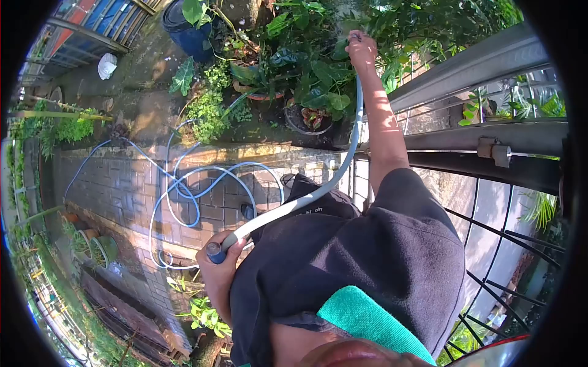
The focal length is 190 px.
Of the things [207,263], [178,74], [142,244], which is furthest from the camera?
[142,244]

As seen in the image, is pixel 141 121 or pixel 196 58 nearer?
pixel 196 58

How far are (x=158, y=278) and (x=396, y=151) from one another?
221.8cm

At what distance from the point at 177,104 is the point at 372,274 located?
62.43 inches

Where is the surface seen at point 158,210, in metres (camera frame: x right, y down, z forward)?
(-1.092, 0.262, 1.311)

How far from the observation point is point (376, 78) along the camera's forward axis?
314mm

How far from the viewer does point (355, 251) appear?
0.18 m

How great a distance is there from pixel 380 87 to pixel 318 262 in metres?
0.35

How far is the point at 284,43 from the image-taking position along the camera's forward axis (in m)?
0.66

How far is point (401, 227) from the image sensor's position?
158 mm

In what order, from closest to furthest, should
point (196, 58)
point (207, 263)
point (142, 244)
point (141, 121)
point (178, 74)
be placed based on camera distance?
1. point (207, 263)
2. point (178, 74)
3. point (196, 58)
4. point (141, 121)
5. point (142, 244)

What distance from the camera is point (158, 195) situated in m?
1.30

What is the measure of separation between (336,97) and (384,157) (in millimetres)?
413

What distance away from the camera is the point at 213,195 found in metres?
1.29

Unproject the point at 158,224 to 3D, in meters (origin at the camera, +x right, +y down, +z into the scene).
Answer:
(-1.130, 0.395, 1.333)

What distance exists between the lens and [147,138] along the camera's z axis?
4.135 feet

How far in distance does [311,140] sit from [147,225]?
1623mm

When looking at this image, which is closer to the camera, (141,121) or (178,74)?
(178,74)

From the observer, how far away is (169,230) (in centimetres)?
134.1

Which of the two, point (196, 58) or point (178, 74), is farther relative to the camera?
point (196, 58)

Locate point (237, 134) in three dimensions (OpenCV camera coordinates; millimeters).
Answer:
(-372, -336, 1337)

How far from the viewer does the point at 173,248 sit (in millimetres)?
1410

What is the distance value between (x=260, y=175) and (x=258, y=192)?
12.7cm
